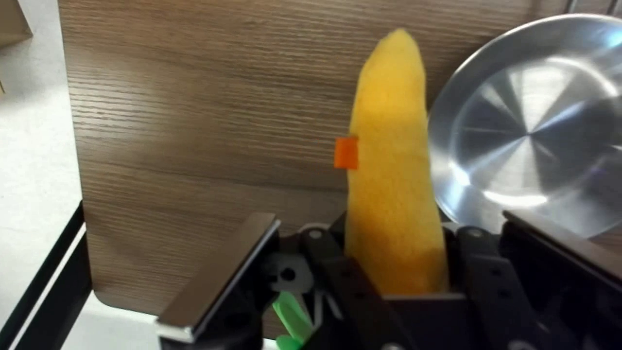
Q: What distance separates the surface at (41,55) from the surface at (302,57), in cm? Write numbers in words.
A: One hundred fourteen centimetres.
Q: The surface at (302,57) — depth, in cm? Write numbers in words.
A: Twenty-four centimetres.
Q: Report the point-to-point distance between the surface at (388,185) and the surface at (259,177). Report lengths in cm. Write numbers in words.
A: Seventeen centimetres.
Q: what is the distance from camera to the surface at (41,55) minus the distance to the surface at (259,177)
Report lengths in cm. Write numbers in words.
A: Seventy-six centimetres.
Q: Estimate the distance from the camera to the surface at (166,221). Report lengths in cm. Write numbers in words.
A: Thirty centimetres.
Q: Is the surface at (388,185) nearer to the point the photo was taken from than the surface at (27,140)?
A: Yes.
